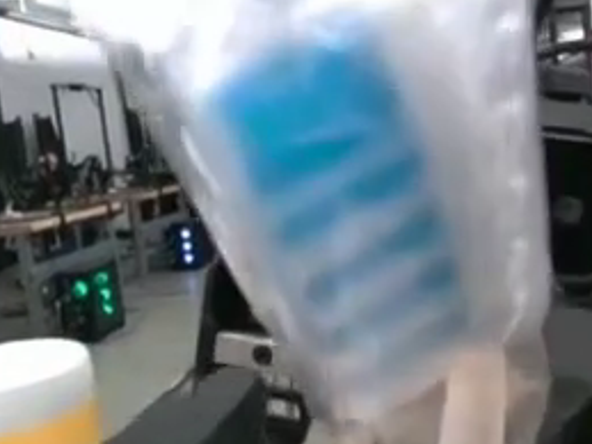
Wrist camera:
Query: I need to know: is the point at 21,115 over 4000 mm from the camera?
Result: Yes.
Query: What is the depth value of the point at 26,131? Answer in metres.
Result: 5.421 m.
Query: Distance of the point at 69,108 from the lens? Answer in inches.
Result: 223.1 in.
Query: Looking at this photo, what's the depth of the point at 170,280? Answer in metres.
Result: 5.849 m.
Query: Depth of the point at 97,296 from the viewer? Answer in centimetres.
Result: 481.9 cm.
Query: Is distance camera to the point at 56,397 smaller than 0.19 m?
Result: No.
